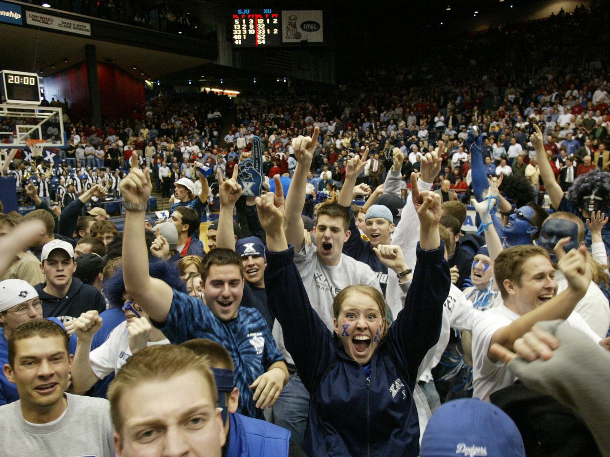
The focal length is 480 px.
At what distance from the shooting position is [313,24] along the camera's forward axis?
2397cm

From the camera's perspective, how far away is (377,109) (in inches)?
1027

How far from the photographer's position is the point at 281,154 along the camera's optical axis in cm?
2051

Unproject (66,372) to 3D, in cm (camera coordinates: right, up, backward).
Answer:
(-107, -65, -214)

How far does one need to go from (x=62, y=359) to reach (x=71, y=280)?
168 cm

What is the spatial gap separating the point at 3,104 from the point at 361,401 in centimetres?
1439

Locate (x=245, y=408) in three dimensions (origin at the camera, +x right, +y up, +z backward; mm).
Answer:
(-288, -867, -2318)

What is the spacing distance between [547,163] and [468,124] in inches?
629

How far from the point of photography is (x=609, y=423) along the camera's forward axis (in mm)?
1135

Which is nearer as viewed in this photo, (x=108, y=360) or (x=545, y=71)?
(x=108, y=360)

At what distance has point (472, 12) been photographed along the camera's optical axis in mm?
32157

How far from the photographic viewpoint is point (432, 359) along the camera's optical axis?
282 centimetres

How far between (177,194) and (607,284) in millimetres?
4643

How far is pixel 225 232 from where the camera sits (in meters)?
3.24

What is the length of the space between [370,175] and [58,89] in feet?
66.1

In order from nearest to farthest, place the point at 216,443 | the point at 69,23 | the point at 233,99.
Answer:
1. the point at 216,443
2. the point at 69,23
3. the point at 233,99

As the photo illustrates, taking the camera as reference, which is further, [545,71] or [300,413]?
[545,71]

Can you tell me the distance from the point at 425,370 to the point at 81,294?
2.54 m

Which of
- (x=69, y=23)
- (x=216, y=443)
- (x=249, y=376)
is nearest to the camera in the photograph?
(x=216, y=443)

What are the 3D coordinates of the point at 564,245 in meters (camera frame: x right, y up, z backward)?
(1.77, -0.11, -3.34)

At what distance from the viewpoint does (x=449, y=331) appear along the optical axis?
2801mm

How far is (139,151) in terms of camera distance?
21774 millimetres

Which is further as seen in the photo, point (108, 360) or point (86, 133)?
point (86, 133)
